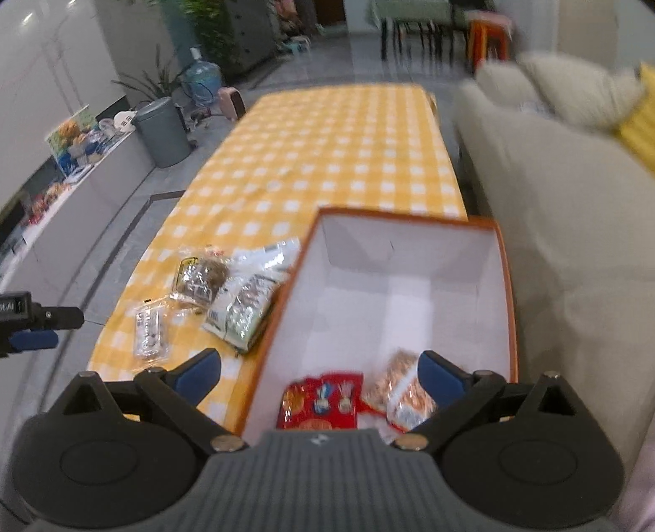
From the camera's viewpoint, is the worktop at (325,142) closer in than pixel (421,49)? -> yes
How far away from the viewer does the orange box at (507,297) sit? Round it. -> 0.25 meters
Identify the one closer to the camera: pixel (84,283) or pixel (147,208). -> pixel (84,283)
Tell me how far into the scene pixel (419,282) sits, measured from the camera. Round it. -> 0.41 meters
